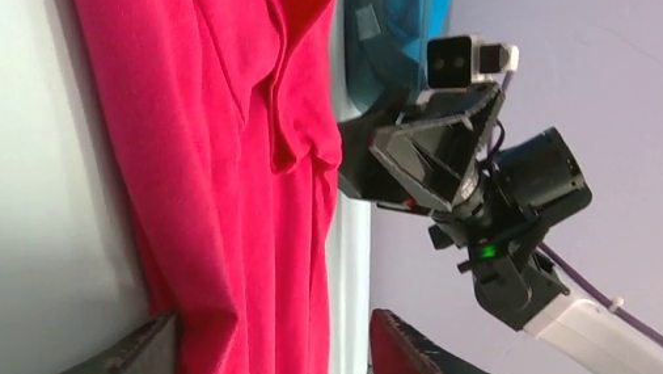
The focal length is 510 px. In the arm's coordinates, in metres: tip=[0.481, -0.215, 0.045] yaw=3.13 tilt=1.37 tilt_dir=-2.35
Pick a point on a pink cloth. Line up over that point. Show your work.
Pink cloth: at (207, 34)
Where the gripper would land: (239, 313)
Offset right in the image ≈ 0.008 m, ignoring height (the point only appears left of the landing spot because of the viewpoint)
Offset up in the image ≈ 0.084 m
Image right, in the arm's axes = (cos(yaw), sin(yaw)) = (cos(3.13), sin(3.13)) = (-1.000, 0.012)
Image up, in the arm's axes = (-sin(yaw), cos(yaw)) = (-0.012, -1.000)
Move = offset right · image right + offset up · image up = 0.008 · (-1.000, 0.012) + 0.084 · (-0.012, -1.000) = (-0.009, -0.084) m
Target = tip + move = (0.481, -0.215) + (-0.009, -0.084) = (0.472, -0.299) m
Length of the move = √((-0.009)² + (-0.084)²) = 0.084 m
Lined up before moving (within 0.02 m)? 0.084 ≥ 0.02, so no
